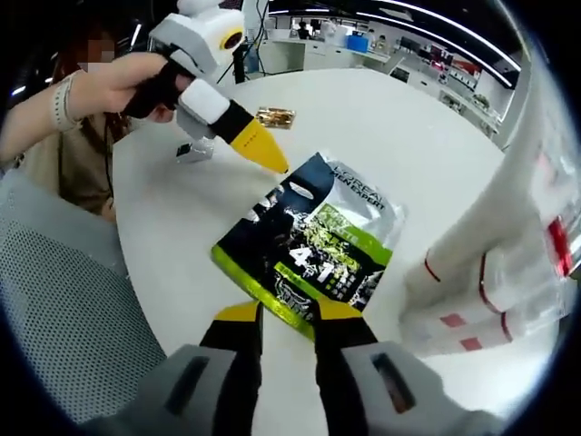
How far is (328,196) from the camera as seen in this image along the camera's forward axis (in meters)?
0.169

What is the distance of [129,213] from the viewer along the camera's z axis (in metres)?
0.163

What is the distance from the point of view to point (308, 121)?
0.884 feet

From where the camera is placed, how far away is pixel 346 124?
271 mm

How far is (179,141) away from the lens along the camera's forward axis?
0.241 metres

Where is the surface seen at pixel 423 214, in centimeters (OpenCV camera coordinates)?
(14.7, -0.3, 17.1)

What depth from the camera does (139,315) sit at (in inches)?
4.13

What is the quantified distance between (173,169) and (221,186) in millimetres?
83

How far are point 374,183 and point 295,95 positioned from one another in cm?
27.6

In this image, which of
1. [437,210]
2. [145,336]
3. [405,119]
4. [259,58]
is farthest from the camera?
[259,58]

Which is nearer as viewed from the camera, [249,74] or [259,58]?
[259,58]

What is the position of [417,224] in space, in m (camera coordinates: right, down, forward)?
(0.130, 0.008, 0.163)

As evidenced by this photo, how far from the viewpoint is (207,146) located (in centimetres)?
22.7

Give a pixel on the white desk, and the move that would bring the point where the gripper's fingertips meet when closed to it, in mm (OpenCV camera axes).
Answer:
(381, 137), offset (135, -181, 129)

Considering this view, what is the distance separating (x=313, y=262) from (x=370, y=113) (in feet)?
1.077

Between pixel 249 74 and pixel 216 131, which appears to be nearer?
pixel 216 131

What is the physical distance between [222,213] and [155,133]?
0.258 meters

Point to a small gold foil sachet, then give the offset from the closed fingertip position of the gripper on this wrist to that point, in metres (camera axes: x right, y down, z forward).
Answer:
(274, 116), offset (-0.034, -0.216, 0.147)

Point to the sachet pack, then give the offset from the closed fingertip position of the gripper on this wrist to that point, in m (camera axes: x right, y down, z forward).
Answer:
(313, 250), offset (0.007, -0.031, 0.013)

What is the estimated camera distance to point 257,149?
0.134 metres
